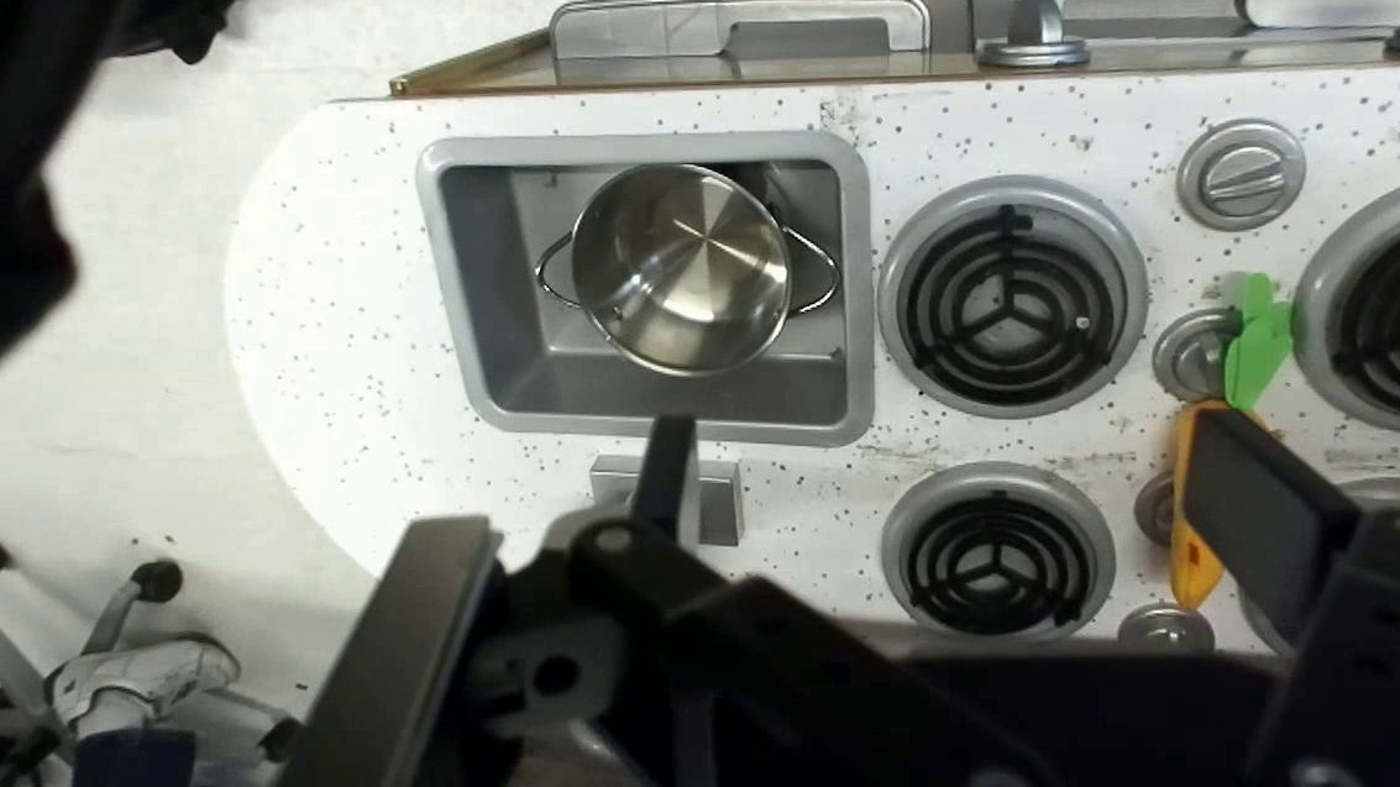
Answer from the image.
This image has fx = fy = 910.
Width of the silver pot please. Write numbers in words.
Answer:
One hundred thirty millimetres.
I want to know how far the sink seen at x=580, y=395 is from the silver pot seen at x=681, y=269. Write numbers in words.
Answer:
One hundred thirteen millimetres.
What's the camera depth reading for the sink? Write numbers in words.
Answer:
Five hundred seventy millimetres.
